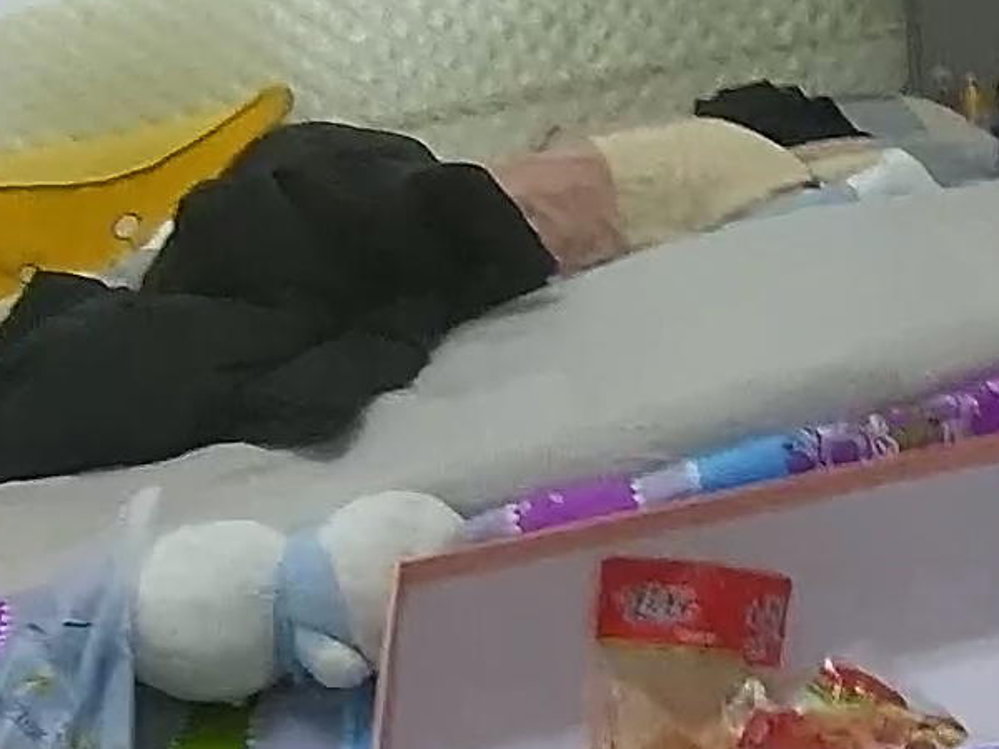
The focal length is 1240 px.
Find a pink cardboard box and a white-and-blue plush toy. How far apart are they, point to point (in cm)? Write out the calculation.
Pink cardboard box: at (983, 576), depth ≈ 63.8 cm
White-and-blue plush toy: at (243, 606), depth ≈ 65.6 cm
Difference across the image ≈ 40.1 cm
Depth difference = 65.6 - 63.8 = 1.8 cm
Distance = sqrt(difference across the image^2 + depth difference^2) = sqrt(40.1^2 + 1.8^2) = 40.1 cm
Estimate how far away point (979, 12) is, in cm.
217.5
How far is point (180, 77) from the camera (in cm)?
187.9
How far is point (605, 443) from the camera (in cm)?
83.8
